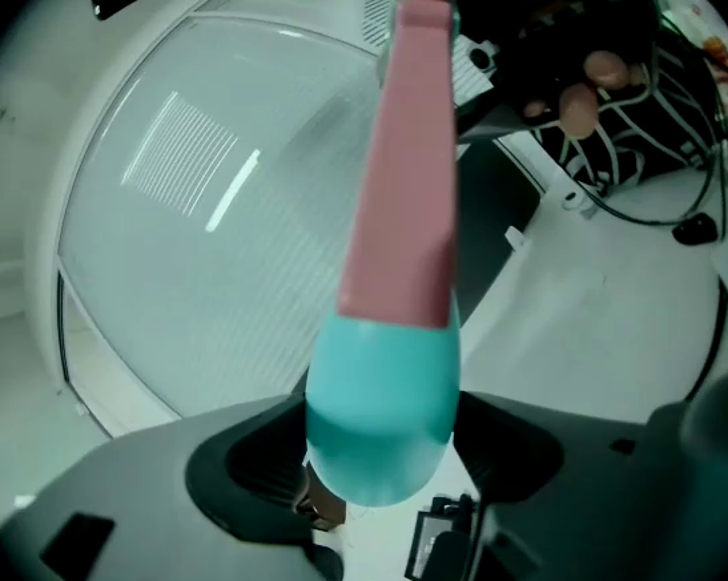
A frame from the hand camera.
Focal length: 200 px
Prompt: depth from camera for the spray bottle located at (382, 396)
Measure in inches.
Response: 2.3 inches

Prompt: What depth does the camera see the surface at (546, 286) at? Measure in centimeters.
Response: 29.5 centimeters

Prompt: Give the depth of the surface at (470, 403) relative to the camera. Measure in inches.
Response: 2.5 inches

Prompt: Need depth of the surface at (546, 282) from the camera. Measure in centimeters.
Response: 30.0 centimeters

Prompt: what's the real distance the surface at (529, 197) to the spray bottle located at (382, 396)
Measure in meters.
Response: 0.619 meters

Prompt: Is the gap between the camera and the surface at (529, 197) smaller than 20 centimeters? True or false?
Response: False

